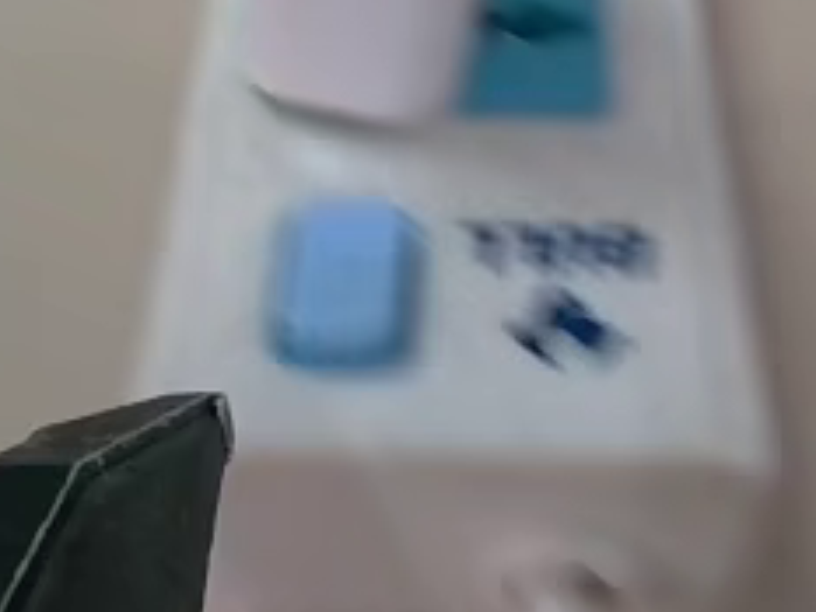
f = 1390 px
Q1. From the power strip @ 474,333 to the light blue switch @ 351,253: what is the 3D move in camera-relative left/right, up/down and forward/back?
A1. Left by 0.012 m; up by 0.008 m; forward by 0.002 m

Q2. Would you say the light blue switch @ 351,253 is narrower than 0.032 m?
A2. Yes

